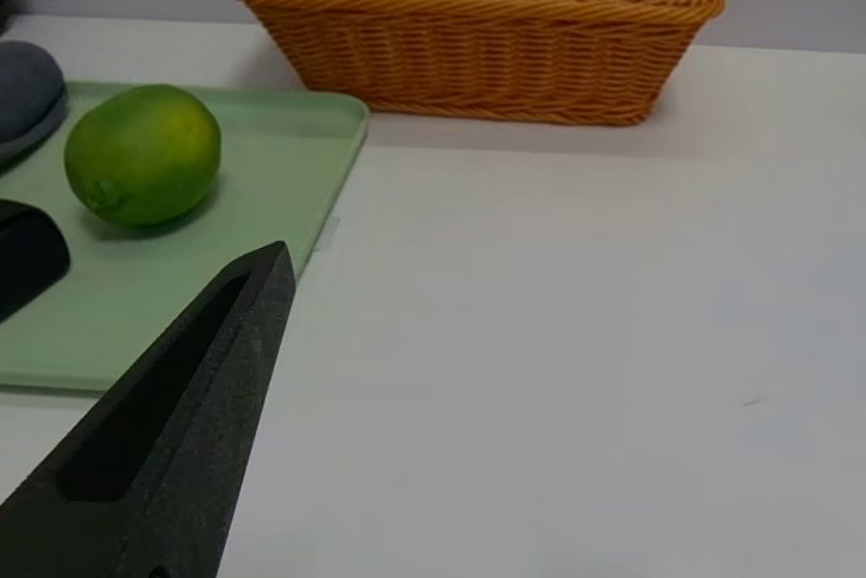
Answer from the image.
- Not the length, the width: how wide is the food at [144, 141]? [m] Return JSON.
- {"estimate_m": 0.072}
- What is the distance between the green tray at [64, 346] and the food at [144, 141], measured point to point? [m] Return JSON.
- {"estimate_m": 0.098}
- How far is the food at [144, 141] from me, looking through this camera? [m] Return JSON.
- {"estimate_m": 0.346}
